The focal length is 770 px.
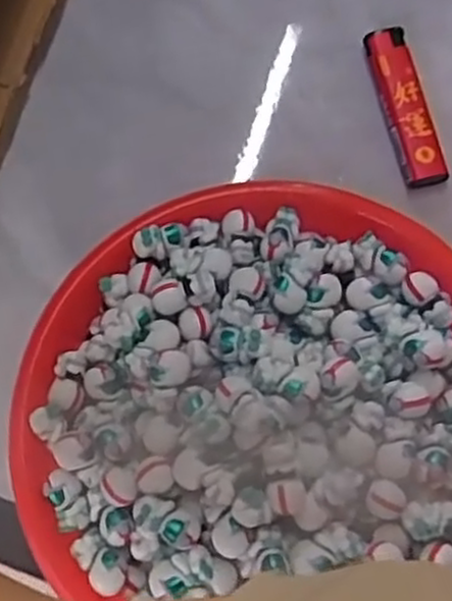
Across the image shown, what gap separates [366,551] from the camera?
282 millimetres

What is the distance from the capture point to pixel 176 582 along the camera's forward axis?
278mm

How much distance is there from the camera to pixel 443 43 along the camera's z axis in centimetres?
37.2

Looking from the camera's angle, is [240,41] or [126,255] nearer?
[126,255]

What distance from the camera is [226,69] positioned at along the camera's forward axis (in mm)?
377

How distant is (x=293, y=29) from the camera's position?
0.378m

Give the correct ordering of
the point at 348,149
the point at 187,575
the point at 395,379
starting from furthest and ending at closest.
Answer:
1. the point at 348,149
2. the point at 395,379
3. the point at 187,575

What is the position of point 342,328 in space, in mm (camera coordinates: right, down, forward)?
(46, 11, 309)

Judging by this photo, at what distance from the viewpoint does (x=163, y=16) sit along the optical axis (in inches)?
14.85

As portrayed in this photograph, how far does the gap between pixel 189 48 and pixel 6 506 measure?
232 mm

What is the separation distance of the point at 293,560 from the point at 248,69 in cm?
23.0

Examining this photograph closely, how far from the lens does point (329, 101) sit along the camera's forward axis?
364 millimetres

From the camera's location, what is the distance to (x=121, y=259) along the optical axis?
31.7 centimetres

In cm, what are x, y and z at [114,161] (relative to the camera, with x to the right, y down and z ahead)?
(-5.4, -6.8, 36.7)

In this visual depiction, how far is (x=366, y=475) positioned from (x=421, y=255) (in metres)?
0.093

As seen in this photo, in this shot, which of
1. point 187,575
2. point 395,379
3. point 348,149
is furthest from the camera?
point 348,149

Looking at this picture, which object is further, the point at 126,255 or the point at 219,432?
the point at 126,255

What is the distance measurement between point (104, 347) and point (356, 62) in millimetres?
185

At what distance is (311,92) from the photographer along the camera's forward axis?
0.365 m

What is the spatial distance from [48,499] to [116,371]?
2.19 inches

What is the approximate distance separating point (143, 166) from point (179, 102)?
37 millimetres

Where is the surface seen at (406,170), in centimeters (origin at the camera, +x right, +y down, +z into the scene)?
(8.0, -5.8, 34.8)

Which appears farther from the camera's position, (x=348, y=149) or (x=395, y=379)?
(x=348, y=149)
